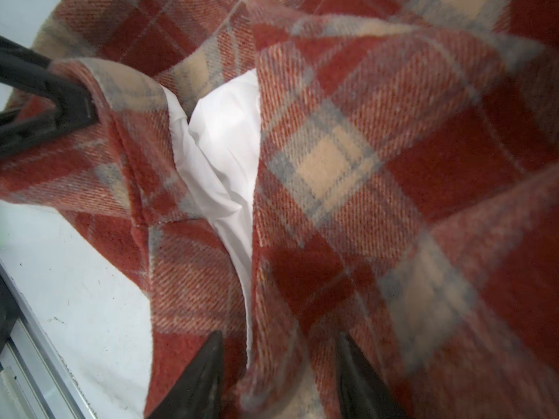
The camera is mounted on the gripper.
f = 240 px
From where this photo was taken, how far away is the spot at pixel (293,195)?
A. 10 in B. 5 in
=> B. 5 in
Does the spot at pixel (217,76) or the spot at pixel (58,72) sit farther from the camera?
A. the spot at pixel (58,72) B. the spot at pixel (217,76)
=> B. the spot at pixel (217,76)
Let me know the depth of the spot at pixel (296,188).
A. 5 in B. 3 in
=> A. 5 in
The spot at pixel (17,233) — depth?
A. 42 in B. 21 in C. 10 in
=> C. 10 in
Where along the depth axis is the spot at pixel (300,46), counting from the camera?
A. 2 in B. 4 in C. 1 in
=> B. 4 in
Please give distance of the spot at pixel (300,46) from the spot at pixel (38,87). Use inches. A rough figure will do.
=> 5 in
